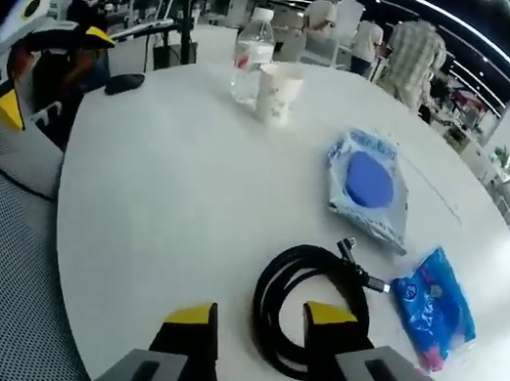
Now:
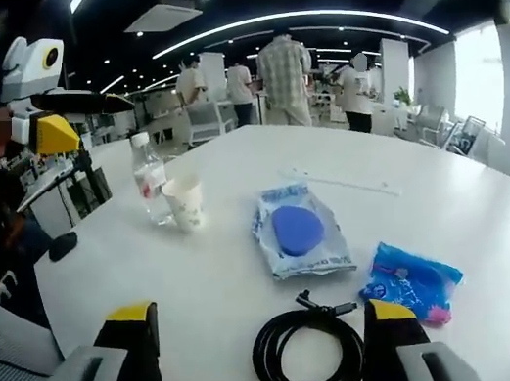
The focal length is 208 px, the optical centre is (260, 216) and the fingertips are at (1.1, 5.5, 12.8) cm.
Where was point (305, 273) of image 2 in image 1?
[361, 223]
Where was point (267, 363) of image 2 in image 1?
[267, 295]
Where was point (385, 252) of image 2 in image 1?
[439, 258]
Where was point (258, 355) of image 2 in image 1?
[265, 280]
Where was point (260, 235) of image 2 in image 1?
[333, 163]
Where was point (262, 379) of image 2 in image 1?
[255, 312]
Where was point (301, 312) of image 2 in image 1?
[335, 258]
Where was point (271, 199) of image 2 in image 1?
[359, 140]
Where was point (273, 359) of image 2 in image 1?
[277, 293]
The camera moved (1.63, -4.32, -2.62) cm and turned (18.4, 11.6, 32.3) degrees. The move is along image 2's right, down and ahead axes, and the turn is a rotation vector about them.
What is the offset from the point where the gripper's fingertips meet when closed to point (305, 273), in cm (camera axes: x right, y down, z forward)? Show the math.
Same point in image 1: (361, 223)
Lens distortion: too large to triangulate
Depth by eye ~ 23.0 cm
Right of the camera ~ 5.2 cm
Down from the camera ~ 6.7 cm
From the fingertips = (right, down, depth) - fingertips = (5.2, 6.7, 23.0) - (1.1, 5.5, 12.8) = (4.1, 1.2, 10.2) cm
If I closed now, would that point be between the fingertips? no
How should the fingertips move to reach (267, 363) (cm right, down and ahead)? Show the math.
Same point in image 1: (267, 295)
Lens distortion: significant, but it mostly cancels in the depth
With the camera's turn undone = (267, 295) rotated by (-18.4, -11.6, -32.3) degrees = (294, 373)
Parallax in x = 294 - 267 = 27 px
Pixels from centre = 294 - 260 = 34 px
Depth = (focal length * move right - pixels from centre * move ahead) / parallax = (208 * 1.63 - 34 * (-2.62)) / 27 = (339.04 - (-89.08)) / 27 = 428.12 / 27 = 15.9 cm
Right of the camera ~ 0.7 cm
Down from the camera ~ 14.0 cm
From the fingertips = (right, down, depth) - fingertips = (0.7, 14.0, 15.9) - (1.1, 5.5, 12.8) = (-0.4, 8.5, 3.1) cm
If I closed now, would that point be between the fingertips? no
